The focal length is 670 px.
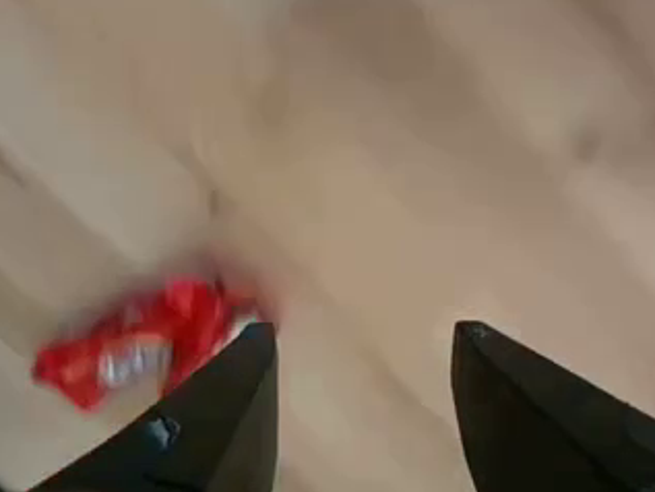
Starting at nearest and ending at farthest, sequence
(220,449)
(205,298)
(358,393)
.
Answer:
(220,449), (205,298), (358,393)

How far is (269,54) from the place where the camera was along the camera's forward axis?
0.670 ft

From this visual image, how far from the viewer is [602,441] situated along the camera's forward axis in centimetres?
7.0

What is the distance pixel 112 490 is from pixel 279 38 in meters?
0.17

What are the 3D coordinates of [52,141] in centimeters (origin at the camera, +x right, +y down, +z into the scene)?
(-9.3, -3.5, 22.7)

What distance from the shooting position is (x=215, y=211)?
0.23m

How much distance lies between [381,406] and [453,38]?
136 mm

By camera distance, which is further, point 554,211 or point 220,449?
point 554,211

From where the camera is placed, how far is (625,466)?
2.54 inches

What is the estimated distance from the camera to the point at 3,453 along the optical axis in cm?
29.6

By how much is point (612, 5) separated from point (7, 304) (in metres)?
0.23

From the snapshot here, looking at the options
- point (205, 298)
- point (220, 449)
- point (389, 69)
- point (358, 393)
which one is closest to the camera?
point (220, 449)

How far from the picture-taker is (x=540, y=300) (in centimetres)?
22.7

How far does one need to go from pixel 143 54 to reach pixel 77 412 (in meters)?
0.15

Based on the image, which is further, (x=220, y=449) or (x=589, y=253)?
(x=589, y=253)

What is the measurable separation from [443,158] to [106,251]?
124 mm

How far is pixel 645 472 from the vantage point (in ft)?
0.21

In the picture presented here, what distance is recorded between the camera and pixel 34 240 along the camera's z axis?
24.5 cm

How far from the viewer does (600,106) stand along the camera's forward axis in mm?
197

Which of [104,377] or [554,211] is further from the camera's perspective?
[104,377]

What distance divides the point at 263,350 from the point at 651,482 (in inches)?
2.04

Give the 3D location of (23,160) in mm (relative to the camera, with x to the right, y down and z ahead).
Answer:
(-105, -30, 231)

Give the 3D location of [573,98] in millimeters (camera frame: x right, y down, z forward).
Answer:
(72, -43, 198)
